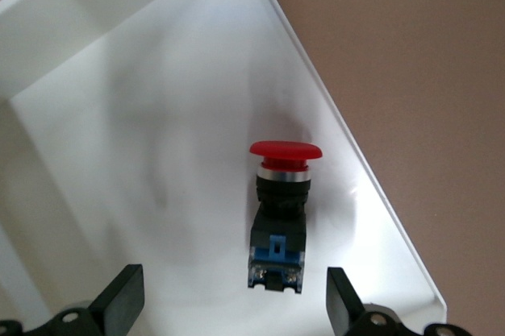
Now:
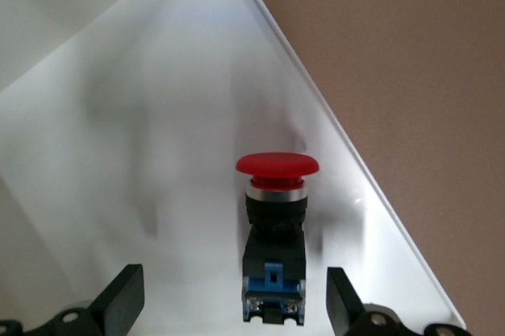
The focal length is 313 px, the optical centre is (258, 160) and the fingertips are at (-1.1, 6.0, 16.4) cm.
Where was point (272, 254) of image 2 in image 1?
[277, 228]
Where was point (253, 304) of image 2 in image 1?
[258, 272]
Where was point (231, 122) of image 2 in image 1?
[246, 113]
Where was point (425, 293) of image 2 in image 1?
[412, 277]
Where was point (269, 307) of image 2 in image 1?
[272, 275]
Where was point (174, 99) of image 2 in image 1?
[194, 92]
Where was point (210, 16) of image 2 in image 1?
[231, 18]
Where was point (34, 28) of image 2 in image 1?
[71, 28]
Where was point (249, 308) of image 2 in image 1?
[254, 276]
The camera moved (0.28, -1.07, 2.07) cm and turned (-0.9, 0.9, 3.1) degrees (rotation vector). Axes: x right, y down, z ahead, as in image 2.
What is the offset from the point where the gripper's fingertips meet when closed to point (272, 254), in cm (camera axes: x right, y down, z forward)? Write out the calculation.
Match in image 1: (277, 228)
Lens distortion: small
Corrected for the turn = (277, 228) rotated by (0.9, -0.9, -3.1) degrees = (276, 222)
Shift in y = 222 - 254 = -32 px
Pixels from centre = 222 - 160 = 62 px
Depth = (focal length × move down - pixels from centre × move ahead) / shift = (313 × (-1.07) - 62 × 2.07) / (-32) = (-334.91 - 128.34) / (-32) = -463.25 / (-32) = 14.5 cm
Right of the camera = (x - centre x) × depth / focal length = (272 - 258) × 14.5 / 313 = 0.6 cm
Down from the camera = (y - centre y) × depth / focal length = (254 - 160) × 14.5 / 313 = 4.4 cm
Offset = (right, down, depth) - fingertips = (0.6, 4.4, 14.5) - (-1.1, 6.0, 16.4) = (1.7, -1.6, -1.9) cm
Between the fingers? maybe
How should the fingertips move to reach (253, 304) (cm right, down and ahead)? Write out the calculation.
Match in image 1: (258, 272)
Lens distortion: small
Corrected for the turn = (258, 272) rotated by (0.9, -0.9, -3.1) degrees = (259, 266)
Shift in y = 266 - 304 = -38 px
Pixels from centre = 266 - 160 = 106 px
Depth = (focal length × move down - pixels from centre × move ahead) / shift = (313 × (-1.07) - 106 × 2.07) / (-38) = (-334.91 - 219.42) / (-38) = -554.33 / (-38) = 14.6 cm
Right of the camera = (x - centre x) × depth / focal length = (253 - 258) × 14.6 / 313 = -0.2 cm
Down from the camera = (y - centre y) × depth / focal length = (304 - 160) × 14.6 / 313 = 6.7 cm
Offset = (right, down, depth) - fingertips = (-0.2, 6.7, 14.6) - (-1.1, 6.0, 16.4) = (0.9, 0.7, -1.8) cm
Between the fingers? yes
